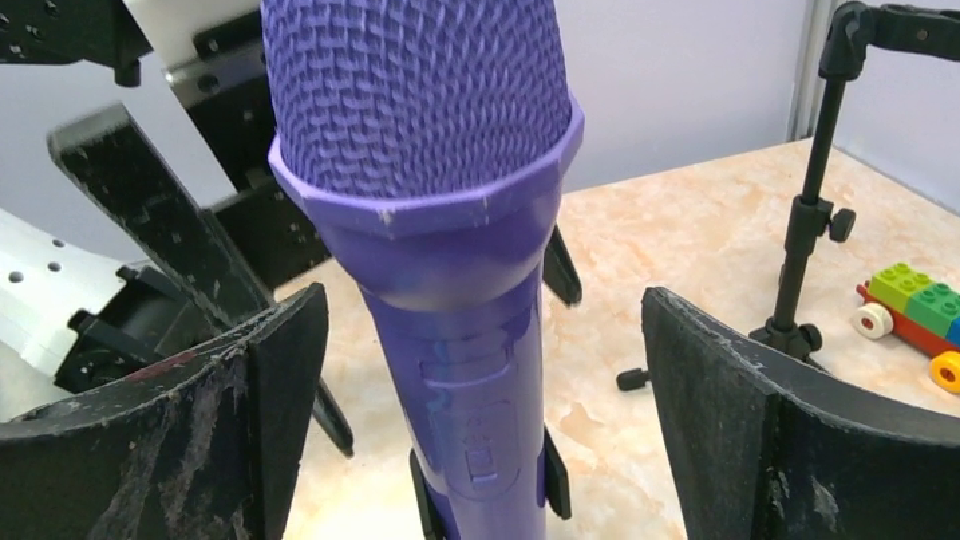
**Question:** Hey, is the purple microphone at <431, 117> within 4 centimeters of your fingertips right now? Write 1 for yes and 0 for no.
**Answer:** 0

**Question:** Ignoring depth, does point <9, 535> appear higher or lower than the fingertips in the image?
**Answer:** lower

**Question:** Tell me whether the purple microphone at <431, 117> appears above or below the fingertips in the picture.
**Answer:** above

